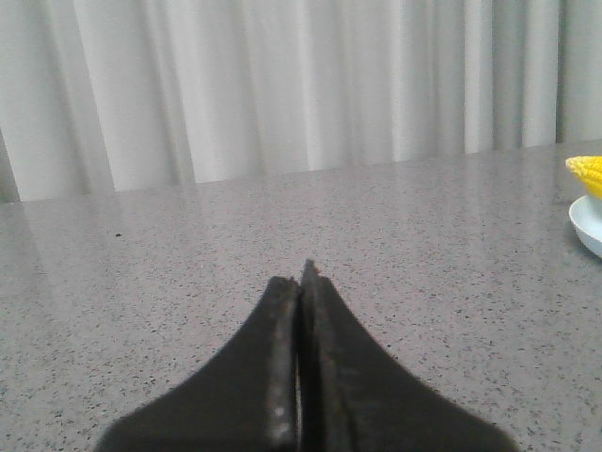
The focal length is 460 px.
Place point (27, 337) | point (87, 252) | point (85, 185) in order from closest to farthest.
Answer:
point (27, 337) < point (87, 252) < point (85, 185)

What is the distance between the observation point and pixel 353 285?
0.35 m

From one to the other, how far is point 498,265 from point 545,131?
434mm

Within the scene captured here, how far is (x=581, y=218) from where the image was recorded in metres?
0.39

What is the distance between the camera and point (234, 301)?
0.35 meters

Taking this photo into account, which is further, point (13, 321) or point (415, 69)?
point (415, 69)

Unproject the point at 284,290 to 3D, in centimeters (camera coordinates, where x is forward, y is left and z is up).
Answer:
(11.2, 0.4, -2.1)

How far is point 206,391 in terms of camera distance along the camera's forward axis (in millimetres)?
67

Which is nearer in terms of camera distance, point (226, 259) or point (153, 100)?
point (226, 259)

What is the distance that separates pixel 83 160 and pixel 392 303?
587mm

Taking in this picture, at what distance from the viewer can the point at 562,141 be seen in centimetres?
71.0

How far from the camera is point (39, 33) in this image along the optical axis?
0.66 meters

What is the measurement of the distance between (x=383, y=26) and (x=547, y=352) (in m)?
0.52

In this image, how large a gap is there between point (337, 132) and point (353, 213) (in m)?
0.23

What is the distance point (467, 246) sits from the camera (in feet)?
1.28

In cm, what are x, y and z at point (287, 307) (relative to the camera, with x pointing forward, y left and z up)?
(10.2, 0.3, -2.3)

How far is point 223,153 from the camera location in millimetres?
704

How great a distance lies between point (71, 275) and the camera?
1.423 ft

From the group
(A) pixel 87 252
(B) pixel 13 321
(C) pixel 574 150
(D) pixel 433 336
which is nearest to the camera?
(D) pixel 433 336

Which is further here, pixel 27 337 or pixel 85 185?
pixel 85 185

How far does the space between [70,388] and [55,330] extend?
0.08 meters

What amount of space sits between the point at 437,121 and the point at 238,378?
0.69 m

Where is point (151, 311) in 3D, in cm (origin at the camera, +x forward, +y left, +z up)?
(35.0, 11.3, -8.0)
